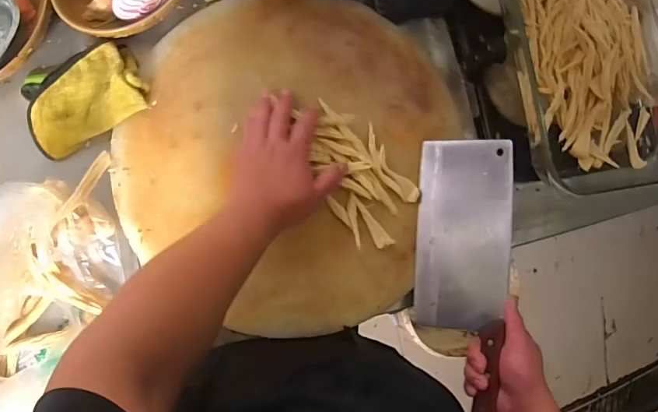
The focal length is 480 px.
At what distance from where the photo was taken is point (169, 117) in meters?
0.545

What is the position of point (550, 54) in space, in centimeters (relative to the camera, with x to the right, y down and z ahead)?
(25.3, -17.6, 48.8)

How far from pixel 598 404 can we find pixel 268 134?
164.8 cm

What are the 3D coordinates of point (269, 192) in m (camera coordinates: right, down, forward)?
(-0.058, -0.013, 0.466)

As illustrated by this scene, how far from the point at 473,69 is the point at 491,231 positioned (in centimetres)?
20.4

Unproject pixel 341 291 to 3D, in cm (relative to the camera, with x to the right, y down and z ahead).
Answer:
(1.5, 10.1, 56.2)

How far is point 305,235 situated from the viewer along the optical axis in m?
0.560

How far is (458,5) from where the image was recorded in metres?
0.608

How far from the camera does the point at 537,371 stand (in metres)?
0.464

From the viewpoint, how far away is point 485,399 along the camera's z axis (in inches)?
19.70

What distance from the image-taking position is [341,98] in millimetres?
573

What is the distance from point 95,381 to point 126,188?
325 millimetres

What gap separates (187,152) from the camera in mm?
545

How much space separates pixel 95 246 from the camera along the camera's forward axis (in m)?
0.515

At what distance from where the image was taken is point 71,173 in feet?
1.844
